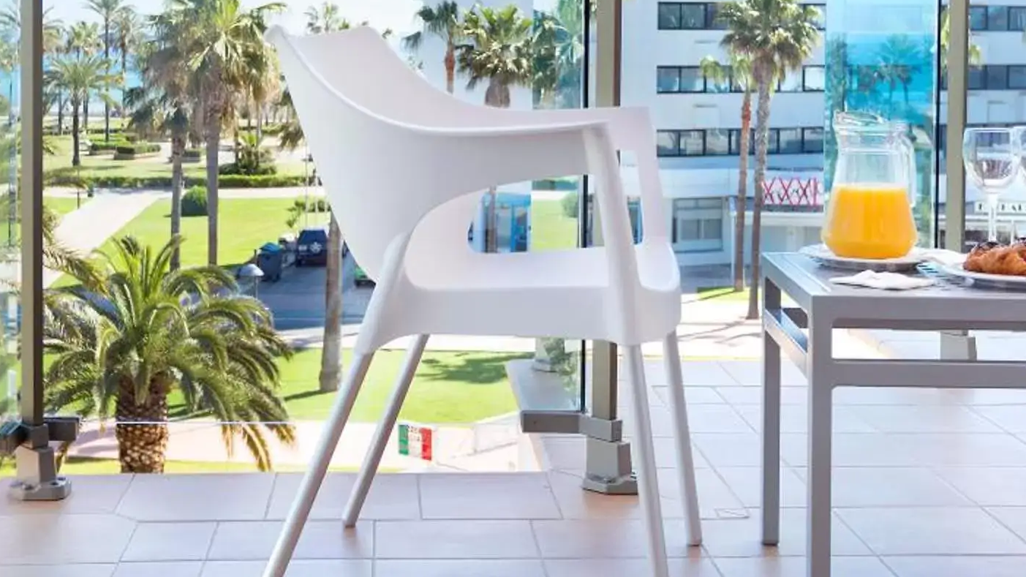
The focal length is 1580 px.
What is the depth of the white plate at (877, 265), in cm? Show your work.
Edge pixels: (802, 251), (930, 259)
True span ≈ 18.1 cm
Apparent span = sqrt((930 - 802)^2 + (259 - 251)^2) = 128 px
Depth = focal length * true span / apparent span = 1580 * 18.1 / 128 = 223.4 cm
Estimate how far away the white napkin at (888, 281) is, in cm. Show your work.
Edge pixels: (842, 276), (930, 286)
True span ≈ 11.7 cm
Apparent span = sqrt((930 - 842)^2 + (286 - 276)^2) = 89 px
Depth = focal length * true span / apparent span = 1580 * 11.7 / 89 = 207.7 cm
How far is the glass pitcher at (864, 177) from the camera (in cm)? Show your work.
Edge pixels: (880, 116), (865, 260)
True span ≈ 20.9 cm
Apparent span = sqrt((880 - 865)^2 + (260 - 116)^2) = 145 px
Depth = focal length * true span / apparent span = 1580 * 20.9 / 145 = 227.7 cm
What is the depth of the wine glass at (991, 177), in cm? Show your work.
Edge pixels: (990, 126), (990, 241)
True span ≈ 17.4 cm
Apparent span = 241 - 126 = 115 px
Depth = focal length * true span / apparent span = 1580 * 17.4 / 115 = 239.1 cm
